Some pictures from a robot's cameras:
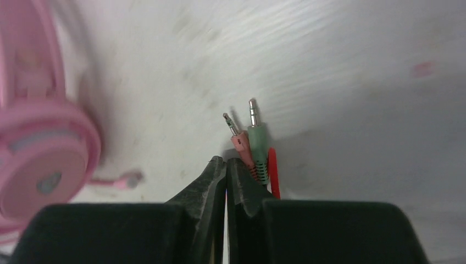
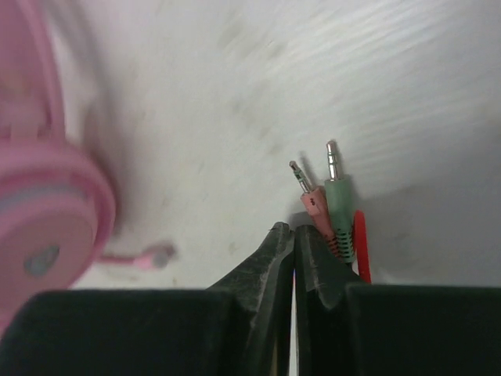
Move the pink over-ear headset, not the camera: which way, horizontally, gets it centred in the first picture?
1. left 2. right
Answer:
2. right
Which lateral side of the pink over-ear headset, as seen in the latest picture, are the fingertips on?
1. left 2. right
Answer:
2. right
